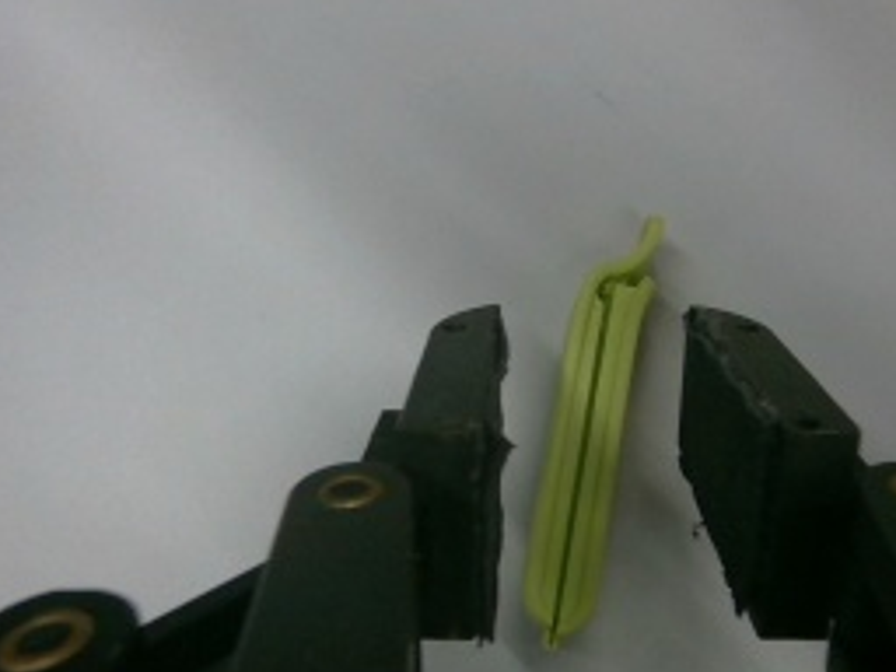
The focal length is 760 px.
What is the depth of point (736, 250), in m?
0.14
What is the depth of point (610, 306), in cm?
12.2
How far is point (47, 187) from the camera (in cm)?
13.5
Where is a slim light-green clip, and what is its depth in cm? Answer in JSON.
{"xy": [586, 463], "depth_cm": 11.4}
